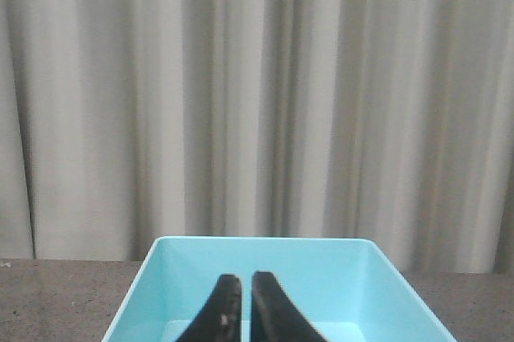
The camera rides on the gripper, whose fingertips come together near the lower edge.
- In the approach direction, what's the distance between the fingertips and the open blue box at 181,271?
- 34.2 centimeters from the fingertips.
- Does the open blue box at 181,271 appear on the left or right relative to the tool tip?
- The answer is left.
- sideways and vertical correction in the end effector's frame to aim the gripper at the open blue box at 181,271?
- Go 6.6 centimeters left and 17.8 centimeters down.
